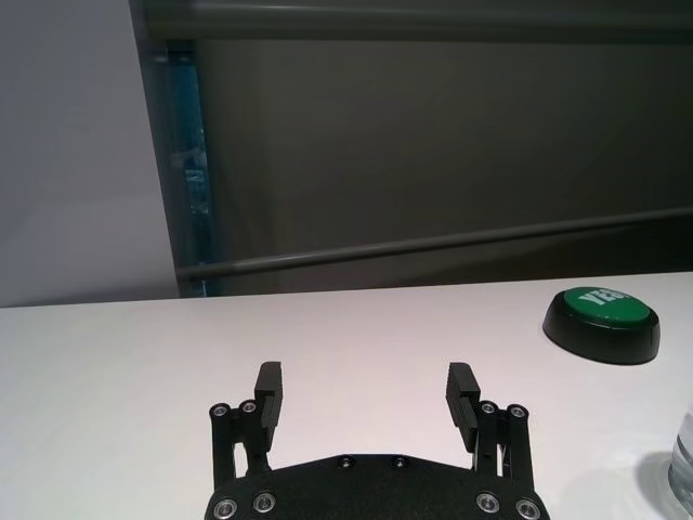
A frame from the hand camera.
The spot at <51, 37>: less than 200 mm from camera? No.
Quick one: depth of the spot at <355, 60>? 804 mm.
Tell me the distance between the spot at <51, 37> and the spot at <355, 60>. 537 mm.
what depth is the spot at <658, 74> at 939 mm.
